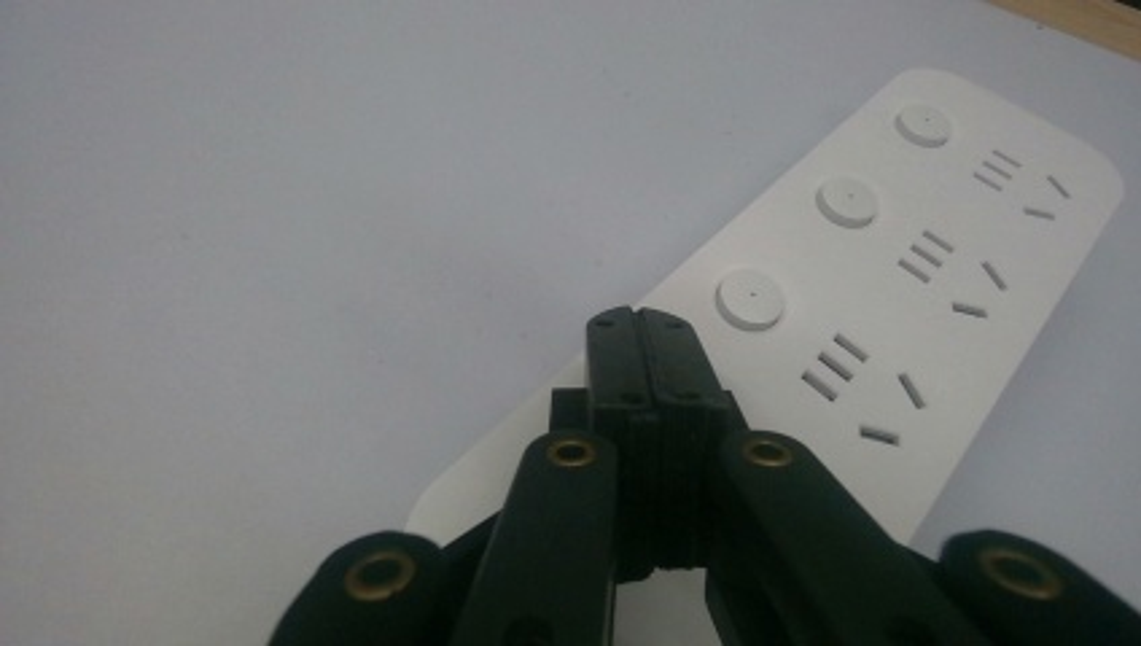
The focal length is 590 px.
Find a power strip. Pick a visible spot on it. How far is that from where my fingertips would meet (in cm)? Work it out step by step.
Where the fingertips would meet: pixel (615, 356), depth ≈ 11.2 cm
Power strip: pixel (870, 294), depth ≈ 12.9 cm
Forward = object depth - fingertip depth = 12.9 - 11.2 = 1.7 cm
Right of the fingertips ≈ 5.8 cm
Down from the fingertips ≈ -1.3 cm
Total distance = √(forward² + right² + down²) = √(1.7² + 5.8² + (-1.3)²) = 6.2 cm
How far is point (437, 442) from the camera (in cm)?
13.7
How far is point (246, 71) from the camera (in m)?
0.199
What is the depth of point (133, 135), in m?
0.181
